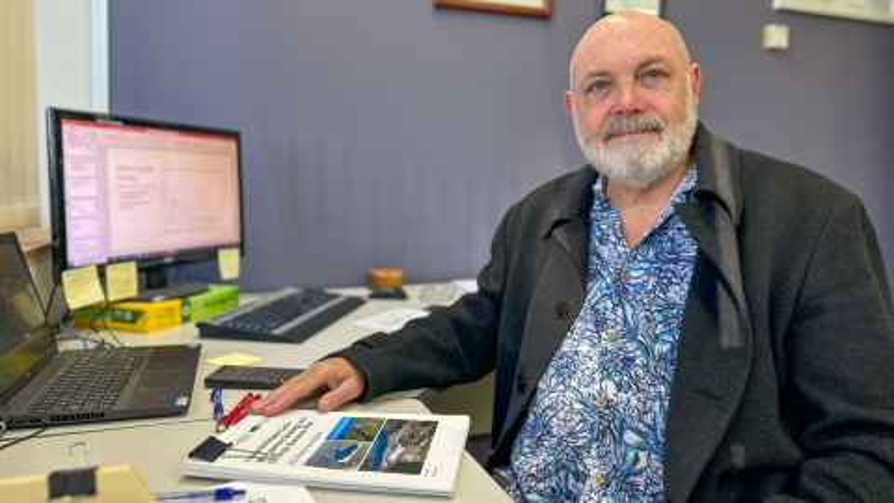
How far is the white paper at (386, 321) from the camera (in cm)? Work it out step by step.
Edges: (352, 323), (428, 312)
Real span parallel to the image plane ≈ 19.6 cm
Apparent span = √((428 − 352)² + (323 − 312)²) = 77 px
Focal length ≈ 590 px
Depth = focal length × real span ÷ apparent span = 590 × 19.6 ÷ 77 = 150.2 cm
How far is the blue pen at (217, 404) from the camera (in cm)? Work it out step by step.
Edges: (215, 386), (218, 422)
Real span parallel to the image plane ≈ 5.4 cm
Apparent span = √((218 − 215)² + (422 − 386)²) = 36 px
Depth = focal length × real span ÷ apparent span = 590 × 5.4 ÷ 36 = 88.5 cm
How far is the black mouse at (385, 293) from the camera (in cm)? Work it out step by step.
Edges: (368, 295), (407, 295)
Real span parallel to the image plane ≈ 11.5 cm
Apparent span = 407 − 368 = 39 px
Depth = focal length × real span ÷ apparent span = 590 × 11.5 ÷ 39 = 174.0 cm
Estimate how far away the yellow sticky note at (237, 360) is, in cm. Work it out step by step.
Edges: (204, 360), (263, 358)
Real span parallel to the image plane ≈ 11.7 cm
Apparent span = √((263 − 204)² + (360 − 358)²) = 59 px
Depth = focal length × real span ÷ apparent span = 590 × 11.7 ÷ 59 = 117.0 cm
